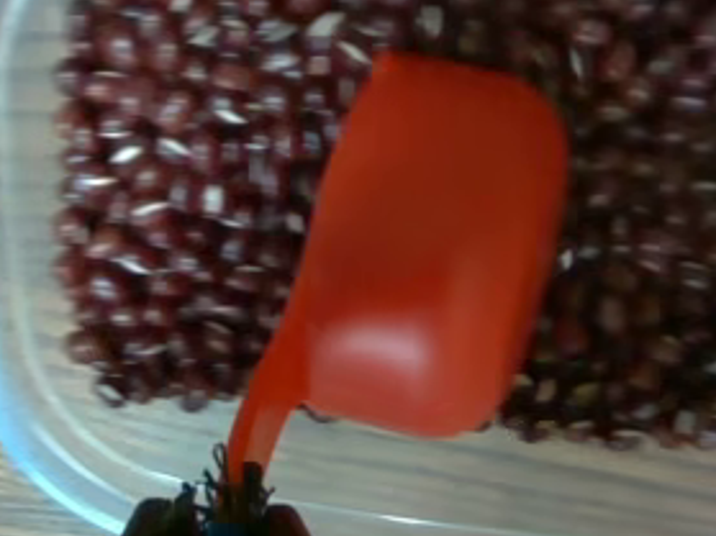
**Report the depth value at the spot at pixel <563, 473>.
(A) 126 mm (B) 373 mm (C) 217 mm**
C

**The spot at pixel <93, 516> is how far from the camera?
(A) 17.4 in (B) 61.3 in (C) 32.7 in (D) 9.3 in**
D

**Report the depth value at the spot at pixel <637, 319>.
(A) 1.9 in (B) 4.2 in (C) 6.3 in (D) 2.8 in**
C

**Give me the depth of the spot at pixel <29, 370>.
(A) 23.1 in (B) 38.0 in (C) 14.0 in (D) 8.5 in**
D

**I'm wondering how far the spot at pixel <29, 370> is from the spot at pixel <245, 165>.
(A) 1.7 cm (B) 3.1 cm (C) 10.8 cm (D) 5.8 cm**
C

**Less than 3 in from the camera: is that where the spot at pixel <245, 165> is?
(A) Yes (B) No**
B

